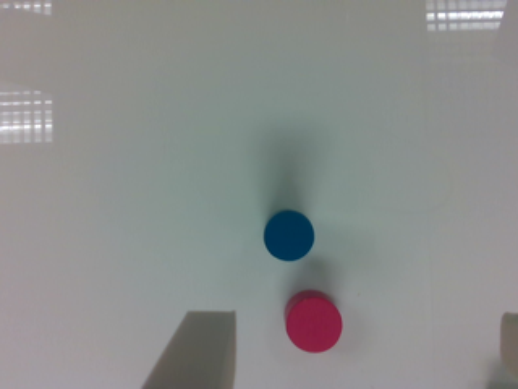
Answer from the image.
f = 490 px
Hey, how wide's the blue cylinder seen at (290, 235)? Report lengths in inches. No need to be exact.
1 inch.

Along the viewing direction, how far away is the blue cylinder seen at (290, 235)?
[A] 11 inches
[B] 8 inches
A

